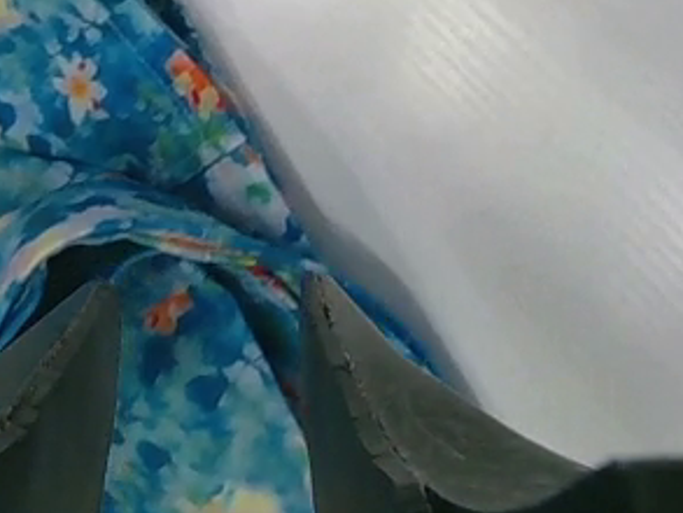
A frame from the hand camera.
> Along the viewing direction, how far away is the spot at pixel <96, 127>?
Roughly 26.8cm from the viewpoint.
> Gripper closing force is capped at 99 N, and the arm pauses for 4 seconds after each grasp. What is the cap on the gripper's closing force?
99 N
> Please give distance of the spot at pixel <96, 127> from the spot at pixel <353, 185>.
I get 8.0cm.
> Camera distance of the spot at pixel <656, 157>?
About 21.2cm.
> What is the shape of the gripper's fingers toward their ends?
Tapered, narrowing toward the tips.
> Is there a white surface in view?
Yes, a white surface is in view.
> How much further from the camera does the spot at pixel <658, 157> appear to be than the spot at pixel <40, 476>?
11.9cm behind.
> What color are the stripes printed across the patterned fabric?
It has a floral print, not stripes.
